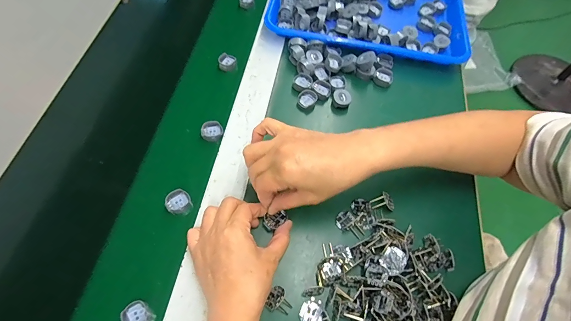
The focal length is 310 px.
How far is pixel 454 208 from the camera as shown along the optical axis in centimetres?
38.9

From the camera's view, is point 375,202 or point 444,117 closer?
point 444,117

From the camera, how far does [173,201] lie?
0.38 meters

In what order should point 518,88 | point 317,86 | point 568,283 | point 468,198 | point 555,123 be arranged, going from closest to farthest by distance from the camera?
point 568,283
point 555,123
point 468,198
point 317,86
point 518,88

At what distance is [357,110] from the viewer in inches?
18.21

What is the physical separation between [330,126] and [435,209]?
0.588ft

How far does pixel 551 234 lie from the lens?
0.918 feet

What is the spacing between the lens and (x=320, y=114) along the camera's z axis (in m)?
0.47

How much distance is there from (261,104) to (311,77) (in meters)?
0.09

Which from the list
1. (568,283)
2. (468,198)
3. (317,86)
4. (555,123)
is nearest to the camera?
(568,283)

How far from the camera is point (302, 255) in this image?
360 millimetres

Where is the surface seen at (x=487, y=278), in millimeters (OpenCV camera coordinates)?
(206, 121, 318)

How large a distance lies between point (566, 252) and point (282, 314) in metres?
0.26

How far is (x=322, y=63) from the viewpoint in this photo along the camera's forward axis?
48.1cm

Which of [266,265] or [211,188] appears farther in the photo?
[211,188]

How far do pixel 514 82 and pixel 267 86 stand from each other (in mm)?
1494

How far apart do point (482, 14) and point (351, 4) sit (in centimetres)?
57.0

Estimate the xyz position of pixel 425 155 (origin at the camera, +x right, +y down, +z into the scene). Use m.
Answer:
(0.146, -0.005, 0.324)

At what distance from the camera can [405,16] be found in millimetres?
557

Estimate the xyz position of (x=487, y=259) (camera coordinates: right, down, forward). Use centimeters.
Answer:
(32.1, 15.6, 49.3)

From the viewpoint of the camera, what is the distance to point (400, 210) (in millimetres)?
403

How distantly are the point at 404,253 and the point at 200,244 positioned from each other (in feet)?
0.72

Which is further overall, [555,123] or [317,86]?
[317,86]
